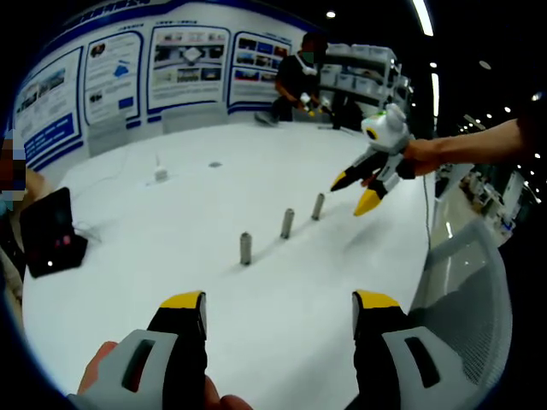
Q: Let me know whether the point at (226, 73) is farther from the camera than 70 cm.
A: Yes
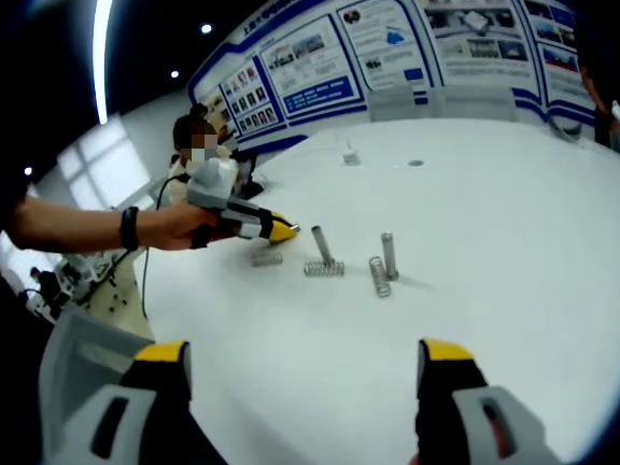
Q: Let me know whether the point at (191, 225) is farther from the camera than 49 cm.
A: No
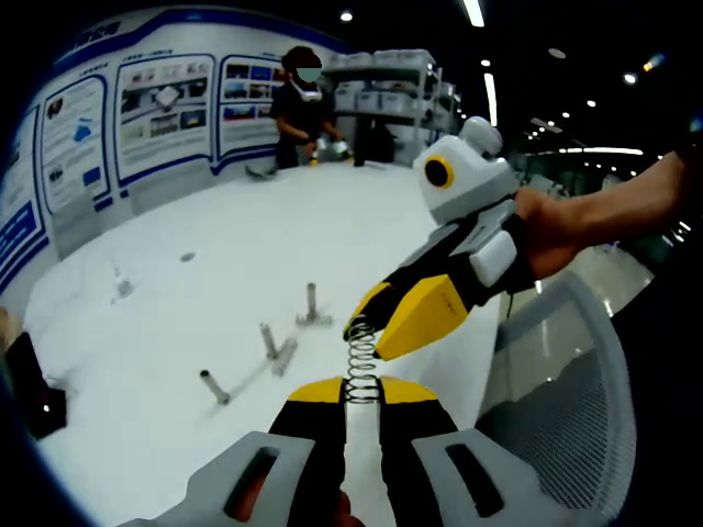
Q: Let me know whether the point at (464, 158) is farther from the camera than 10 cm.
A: Yes
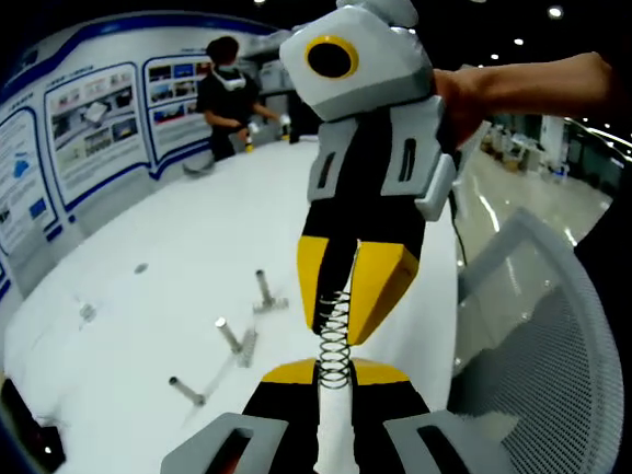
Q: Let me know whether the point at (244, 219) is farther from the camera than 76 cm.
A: No
